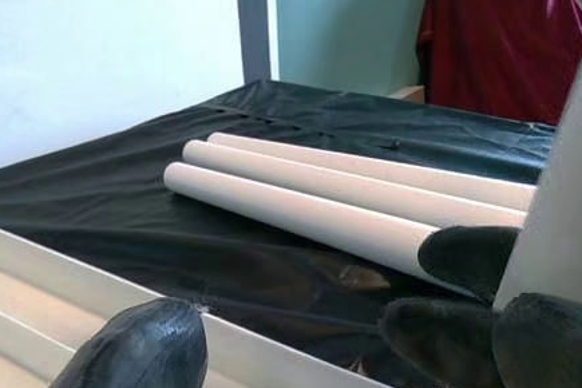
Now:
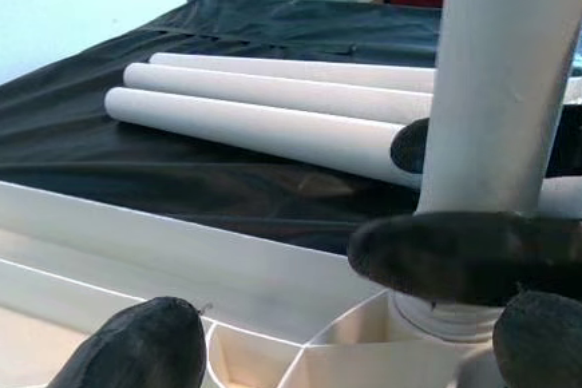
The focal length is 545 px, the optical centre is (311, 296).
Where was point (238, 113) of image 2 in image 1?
[287, 199]
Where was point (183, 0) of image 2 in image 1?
[242, 82]
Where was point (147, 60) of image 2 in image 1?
[205, 138]
